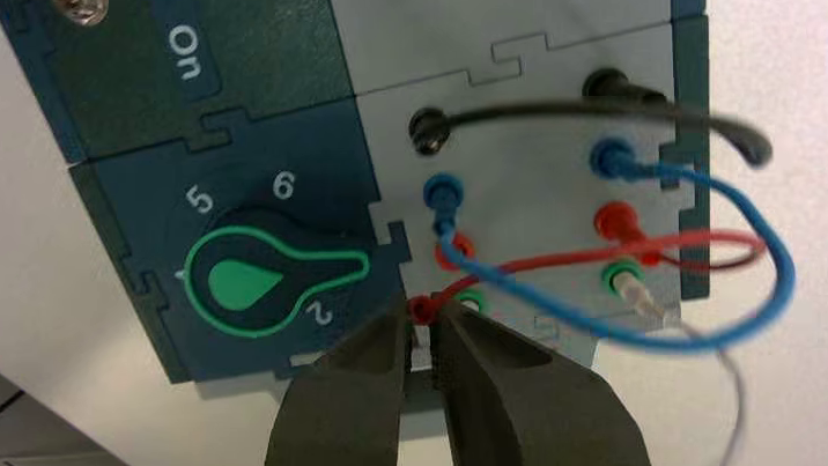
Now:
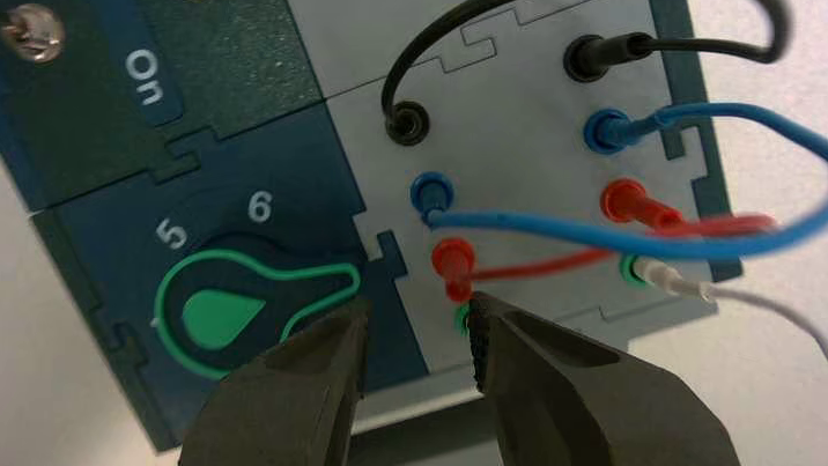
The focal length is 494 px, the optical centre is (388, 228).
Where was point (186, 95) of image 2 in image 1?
[223, 74]
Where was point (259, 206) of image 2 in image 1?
[283, 185]
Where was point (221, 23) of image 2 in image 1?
[263, 10]
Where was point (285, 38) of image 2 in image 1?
[323, 33]
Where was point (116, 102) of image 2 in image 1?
[156, 72]
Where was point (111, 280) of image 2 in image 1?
[141, 233]
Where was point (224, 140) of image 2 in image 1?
[256, 121]
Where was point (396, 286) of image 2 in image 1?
[399, 269]
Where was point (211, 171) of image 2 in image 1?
[241, 148]
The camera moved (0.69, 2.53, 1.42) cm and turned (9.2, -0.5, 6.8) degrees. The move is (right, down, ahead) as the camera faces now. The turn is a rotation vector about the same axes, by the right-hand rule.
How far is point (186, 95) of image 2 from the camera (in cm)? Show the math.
In image 1: (223, 74)
Lens distortion: small
With the camera's turn undone = (223, 74) rotated by (-9.2, 0.5, -6.8) degrees = (221, 177)
Disparity in y = 177 - 95 = 82 px
Pixels from centre = 177 - 228 = -51 px
Depth = (focal length · move down - pixels from centre · move ahead) / disparity = (494 · 2.53 - (-51) · 1.42) / 82 = (1249.82 - (-72.42)) / 82 = 1322.24 / 82 = 16.1 cm
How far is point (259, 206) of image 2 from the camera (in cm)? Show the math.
In image 1: (283, 185)
Lens distortion: small
With the camera's turn undone = (283, 185) rotated by (-9.2, 0.5, -6.8) degrees = (288, 277)
Disparity in y = 277 - 206 = 71 px
Pixels from centre = 277 - 228 = 49 px
Depth = (focal length · move down - pixels from centre · move ahead) / disparity = (494 · 2.53 - 49 · 1.42) / 71 = (1249.82 - 69.58) / 71 = 1180.24 / 71 = 16.6 cm
